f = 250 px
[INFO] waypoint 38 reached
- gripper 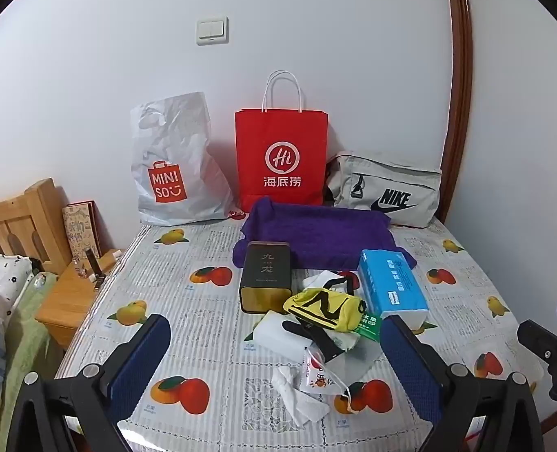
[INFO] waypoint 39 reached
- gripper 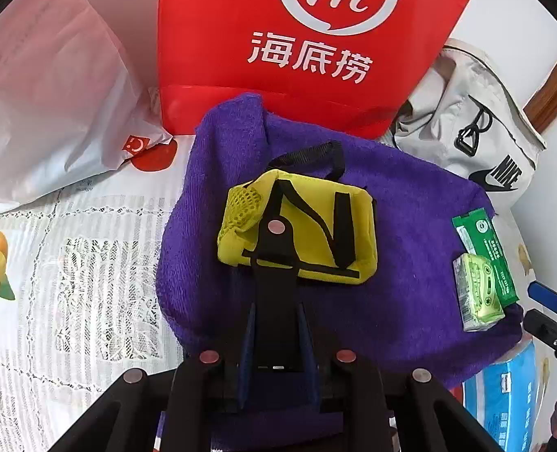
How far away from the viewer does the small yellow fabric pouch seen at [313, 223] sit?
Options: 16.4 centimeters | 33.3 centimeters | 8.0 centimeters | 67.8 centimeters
16.4 centimeters

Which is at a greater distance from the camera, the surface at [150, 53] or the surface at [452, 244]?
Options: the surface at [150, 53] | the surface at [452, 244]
the surface at [452, 244]

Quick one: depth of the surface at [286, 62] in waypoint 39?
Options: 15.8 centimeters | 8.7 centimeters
15.8 centimeters

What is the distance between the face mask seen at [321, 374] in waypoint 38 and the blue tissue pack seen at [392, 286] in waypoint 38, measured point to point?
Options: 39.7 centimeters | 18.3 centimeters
18.3 centimeters

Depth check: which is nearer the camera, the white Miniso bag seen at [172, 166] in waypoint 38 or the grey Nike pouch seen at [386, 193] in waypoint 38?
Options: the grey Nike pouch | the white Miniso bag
the white Miniso bag

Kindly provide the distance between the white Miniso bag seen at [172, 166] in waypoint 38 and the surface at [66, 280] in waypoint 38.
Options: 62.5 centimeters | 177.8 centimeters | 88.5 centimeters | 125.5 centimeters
62.5 centimeters

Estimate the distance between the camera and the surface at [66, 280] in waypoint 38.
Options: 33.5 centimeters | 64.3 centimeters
64.3 centimeters

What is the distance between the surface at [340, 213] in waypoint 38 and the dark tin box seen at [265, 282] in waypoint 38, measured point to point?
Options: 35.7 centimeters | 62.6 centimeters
35.7 centimeters

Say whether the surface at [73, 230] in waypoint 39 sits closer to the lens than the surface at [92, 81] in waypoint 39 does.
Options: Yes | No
No

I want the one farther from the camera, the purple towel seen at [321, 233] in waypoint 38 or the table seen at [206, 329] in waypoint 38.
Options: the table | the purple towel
the purple towel

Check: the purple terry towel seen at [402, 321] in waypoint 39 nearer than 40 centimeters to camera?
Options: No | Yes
Yes

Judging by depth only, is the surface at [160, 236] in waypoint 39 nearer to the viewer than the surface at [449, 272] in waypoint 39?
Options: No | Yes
Yes

